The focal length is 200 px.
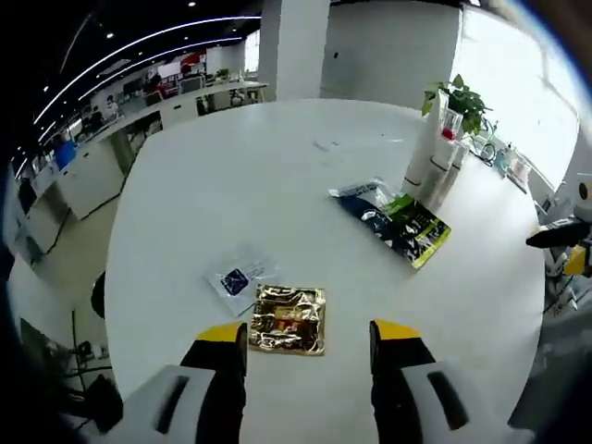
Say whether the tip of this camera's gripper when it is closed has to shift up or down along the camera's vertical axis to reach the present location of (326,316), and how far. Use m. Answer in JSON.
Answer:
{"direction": "down", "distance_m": 0.024}

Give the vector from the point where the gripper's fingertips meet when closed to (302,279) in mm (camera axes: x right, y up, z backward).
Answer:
(-1, 6, -63)

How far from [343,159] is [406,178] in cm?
13.5

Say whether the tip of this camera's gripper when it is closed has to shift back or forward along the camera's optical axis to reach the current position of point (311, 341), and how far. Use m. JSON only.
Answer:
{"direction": "forward", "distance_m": 0.022}

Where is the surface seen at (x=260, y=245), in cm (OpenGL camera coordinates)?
(-5.0, -1.3, -21.2)

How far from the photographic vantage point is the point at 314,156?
35.7 centimetres

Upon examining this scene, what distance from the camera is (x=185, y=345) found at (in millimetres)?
132

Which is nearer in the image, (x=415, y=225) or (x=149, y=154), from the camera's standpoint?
(x=415, y=225)

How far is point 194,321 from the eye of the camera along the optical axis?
149mm

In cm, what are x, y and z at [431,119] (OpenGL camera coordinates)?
(16.4, 14.9, -18.3)

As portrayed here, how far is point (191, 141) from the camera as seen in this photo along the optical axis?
0.423 m

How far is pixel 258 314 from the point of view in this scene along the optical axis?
0.159 meters

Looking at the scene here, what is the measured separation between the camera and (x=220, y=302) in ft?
0.541

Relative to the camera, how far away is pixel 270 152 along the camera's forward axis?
1.190ft

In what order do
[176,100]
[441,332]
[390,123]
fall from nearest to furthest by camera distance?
[441,332]
[390,123]
[176,100]

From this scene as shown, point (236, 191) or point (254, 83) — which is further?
point (254, 83)

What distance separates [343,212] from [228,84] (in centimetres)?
291.2

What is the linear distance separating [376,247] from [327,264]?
2.53 inches

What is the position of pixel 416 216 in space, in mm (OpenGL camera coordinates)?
(160, 25, -249)

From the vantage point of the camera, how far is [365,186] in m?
0.292

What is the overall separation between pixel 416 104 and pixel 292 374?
2.852 meters

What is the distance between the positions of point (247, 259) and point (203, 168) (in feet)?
0.772

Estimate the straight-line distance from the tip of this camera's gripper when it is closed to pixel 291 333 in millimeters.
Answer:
44

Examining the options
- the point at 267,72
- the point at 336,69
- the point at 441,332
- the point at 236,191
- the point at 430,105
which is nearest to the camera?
the point at 441,332

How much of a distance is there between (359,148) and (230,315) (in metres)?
0.410

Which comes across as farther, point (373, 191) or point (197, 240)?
point (373, 191)

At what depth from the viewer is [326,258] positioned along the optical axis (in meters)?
0.205
